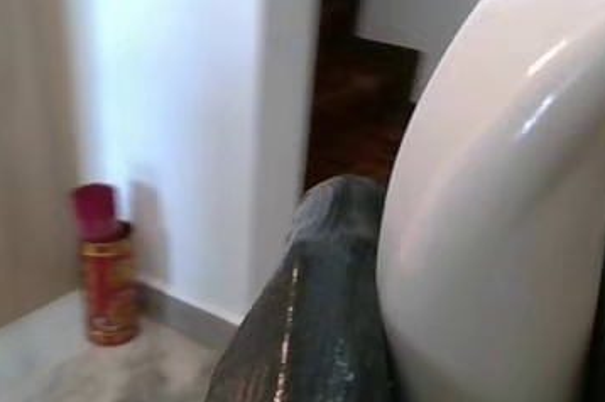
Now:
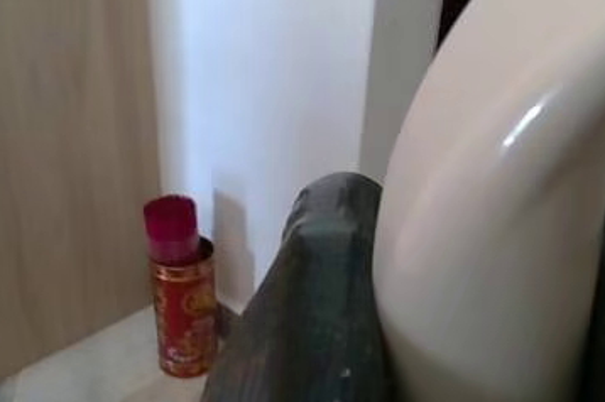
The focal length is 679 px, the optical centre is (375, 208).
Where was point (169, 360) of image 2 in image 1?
[98, 329]
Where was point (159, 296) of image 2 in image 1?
[85, 271]
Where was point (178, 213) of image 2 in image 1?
[101, 197]
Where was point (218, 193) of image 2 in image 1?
[136, 181]
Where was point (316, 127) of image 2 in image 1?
[220, 117]
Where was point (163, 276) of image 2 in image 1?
[89, 252]
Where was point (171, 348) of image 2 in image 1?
[99, 318]
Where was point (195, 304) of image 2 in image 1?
[118, 277]
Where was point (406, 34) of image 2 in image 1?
[290, 40]
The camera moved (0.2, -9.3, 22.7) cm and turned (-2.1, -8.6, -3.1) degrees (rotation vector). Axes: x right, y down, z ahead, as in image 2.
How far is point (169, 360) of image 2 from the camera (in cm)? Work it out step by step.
Same point in image 1: (98, 329)
Lens distortion: small
Without the rotation = (98, 329) rotated by (2.1, 8.6, 3.1) degrees = (207, 287)
Disparity in y = 287 - 360 = -73 px
Pixels from centre = 287 - 208 = 79 px
Depth = (focal length · move down - pixels from centre · move ahead) / disparity = (679 · (-9.3) - 79 · 22.7) / (-73) = (-6314.7 - 1793.3) / (-73) = -8108 / (-73) = 111.1 cm
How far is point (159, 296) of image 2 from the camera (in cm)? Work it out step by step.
Same point in image 1: (85, 271)
Lens distortion: small
Without the rotation = (85, 271) rotated by (2.1, 8.6, 3.1) degrees = (197, 231)
Disparity in y = 231 - 296 = -65 px
Pixels from centre = 231 - 208 = 23 px
Depth = (focal length · move down - pixels from centre · move ahead) / disparity = (679 · (-9.3) - 23 · 22.7) / (-65) = (-6314.7 - 522.1) / (-65) = -6836.8 / (-65) = 105.2 cm
